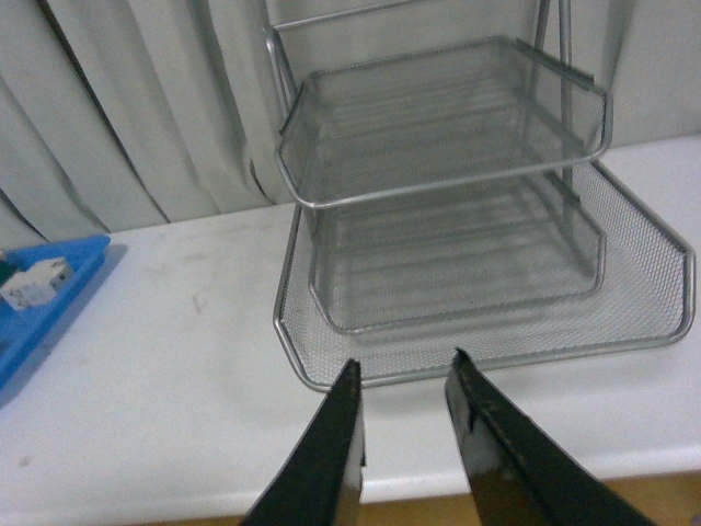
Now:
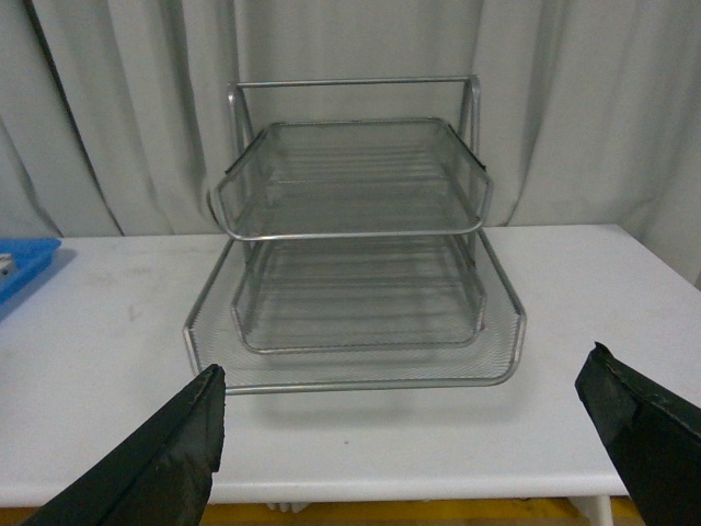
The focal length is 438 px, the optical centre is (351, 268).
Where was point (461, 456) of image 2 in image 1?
hidden
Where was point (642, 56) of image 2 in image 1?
out of view
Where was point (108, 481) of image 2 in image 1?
on the gripper
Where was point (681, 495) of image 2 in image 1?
on the gripper
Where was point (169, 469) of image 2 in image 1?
on the gripper
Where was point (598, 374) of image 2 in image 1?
on the gripper
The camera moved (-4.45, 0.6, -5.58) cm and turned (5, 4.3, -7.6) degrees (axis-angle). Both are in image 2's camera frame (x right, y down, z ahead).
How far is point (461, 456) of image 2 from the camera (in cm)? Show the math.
In image 1: hidden, so can't triangulate
Estimated depth ≈ 37.6 cm
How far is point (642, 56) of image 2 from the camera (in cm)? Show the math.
In image 1: out of view, so can't triangulate
Estimated depth ≈ 57.3 cm
